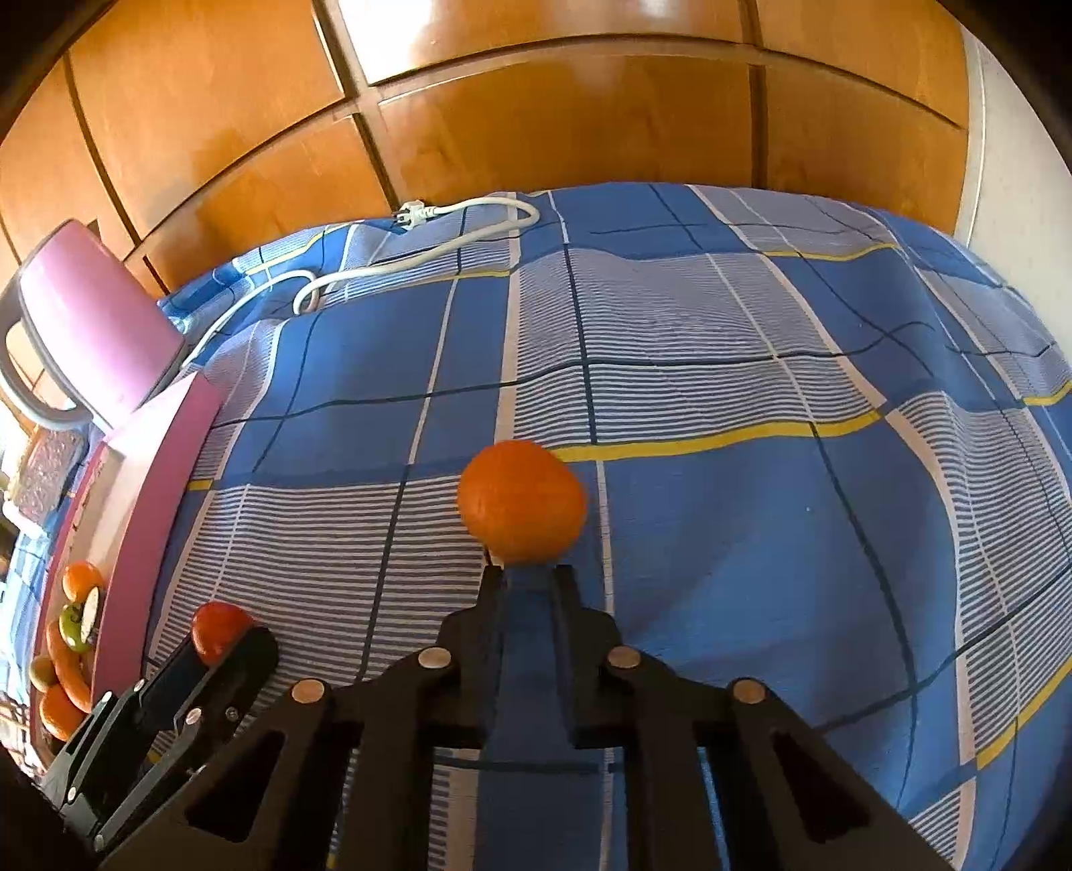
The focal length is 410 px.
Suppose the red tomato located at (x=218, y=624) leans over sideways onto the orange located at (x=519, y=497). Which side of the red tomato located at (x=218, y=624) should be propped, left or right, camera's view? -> right
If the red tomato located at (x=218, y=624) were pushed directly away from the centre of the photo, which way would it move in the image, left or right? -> left
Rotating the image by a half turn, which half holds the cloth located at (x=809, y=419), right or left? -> left
